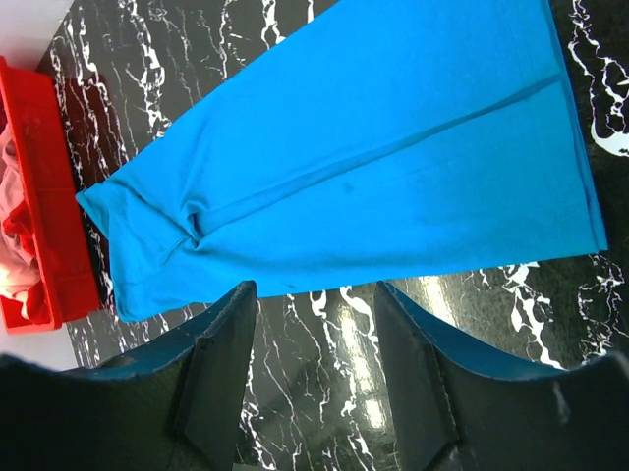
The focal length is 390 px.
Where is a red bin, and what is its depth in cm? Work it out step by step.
Location: (44, 196)
Edges: (49, 78), (49, 330)
Apparent span = 330 - 78 = 252 px
Real span: about 42.1 cm
Depth = focal length * real span / apparent span = 390 * 42.1 / 252 = 65.2 cm
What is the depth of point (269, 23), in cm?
35.8
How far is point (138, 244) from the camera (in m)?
0.54
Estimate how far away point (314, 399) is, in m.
0.40
